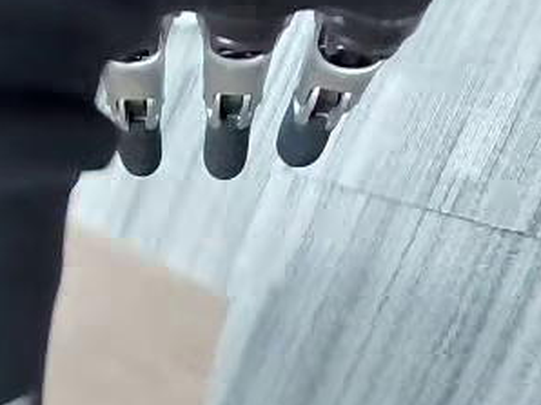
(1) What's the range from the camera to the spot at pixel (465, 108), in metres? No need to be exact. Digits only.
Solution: 0.67
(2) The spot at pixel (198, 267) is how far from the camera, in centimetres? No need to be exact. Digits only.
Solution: 74
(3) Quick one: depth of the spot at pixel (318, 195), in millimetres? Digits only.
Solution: 707
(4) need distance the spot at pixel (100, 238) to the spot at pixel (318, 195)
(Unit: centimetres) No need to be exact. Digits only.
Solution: 32
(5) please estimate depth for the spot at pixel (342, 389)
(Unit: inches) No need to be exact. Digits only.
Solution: 24
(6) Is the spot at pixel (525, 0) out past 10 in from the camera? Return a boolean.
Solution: True
